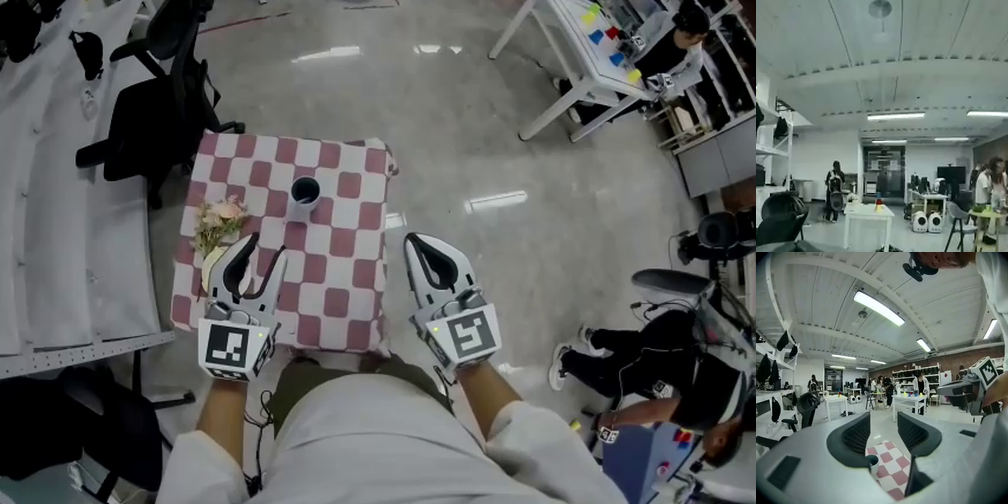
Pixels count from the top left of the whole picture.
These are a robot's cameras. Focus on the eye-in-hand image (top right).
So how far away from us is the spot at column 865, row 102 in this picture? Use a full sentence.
The image puts the spot at column 865, row 102 at a depth of 4.16 metres.
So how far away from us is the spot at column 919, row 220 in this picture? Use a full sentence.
The image puts the spot at column 919, row 220 at a depth of 3.76 metres.
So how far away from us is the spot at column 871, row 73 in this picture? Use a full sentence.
The image puts the spot at column 871, row 73 at a depth of 2.80 metres.
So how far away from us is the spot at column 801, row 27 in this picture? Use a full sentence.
The image puts the spot at column 801, row 27 at a depth of 1.84 metres.
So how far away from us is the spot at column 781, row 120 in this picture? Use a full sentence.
The image puts the spot at column 781, row 120 at a depth of 1.63 metres.
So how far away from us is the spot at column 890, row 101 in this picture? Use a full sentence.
The image puts the spot at column 890, row 101 at a depth of 4.19 metres.
